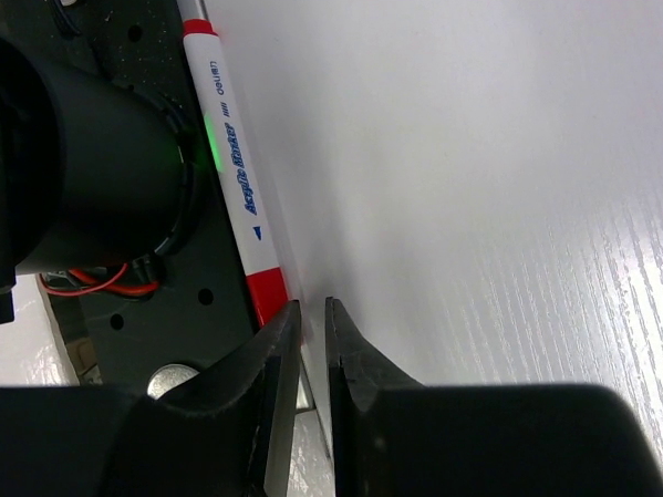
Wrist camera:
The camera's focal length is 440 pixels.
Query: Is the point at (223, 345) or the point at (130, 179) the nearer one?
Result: the point at (130, 179)
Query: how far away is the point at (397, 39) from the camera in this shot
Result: approximately 13.9 centimeters
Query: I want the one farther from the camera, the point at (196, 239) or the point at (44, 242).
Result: the point at (196, 239)
